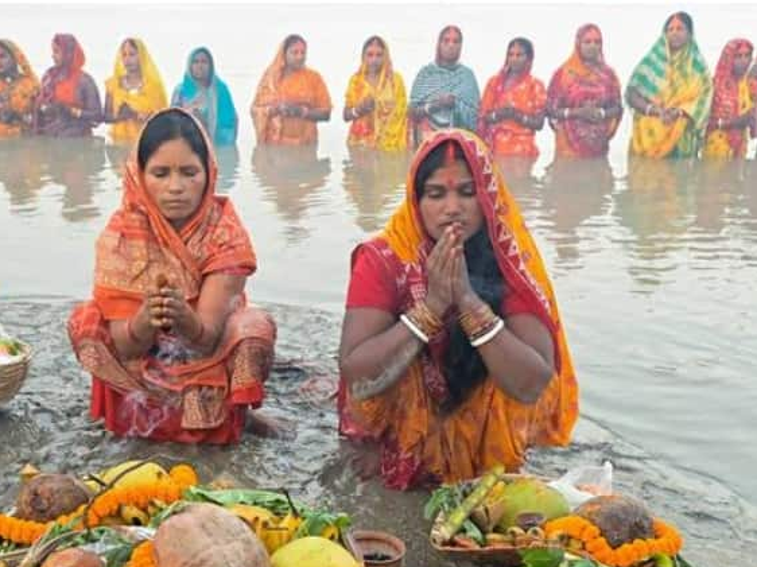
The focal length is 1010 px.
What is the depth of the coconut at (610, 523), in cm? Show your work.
Opposite edges: (576, 513), (651, 513)
True size ≈ 24.7 cm
Size in the image = 651 − 576 = 75 px
Depth = focal length × true size / size in the image = 1010 × 24.7 / 75 = 332.6 cm
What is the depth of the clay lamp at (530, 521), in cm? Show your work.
Opposite edges: (515, 523), (545, 520)
True size ≈ 10.4 cm
Size in the image = √((545 − 515)² + (523 − 520)²) = 30 px
Depth = focal length × true size / size in the image = 1010 × 10.4 / 30 = 350.1 cm
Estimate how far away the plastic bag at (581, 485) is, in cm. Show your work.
Opposite edges: (551, 487), (611, 462)
True size ≈ 24.7 cm
Size in the image = √((611 − 551)² + (487 − 462)²) = 65 px
Depth = focal length × true size / size in the image = 1010 × 24.7 / 65 = 383.8 cm
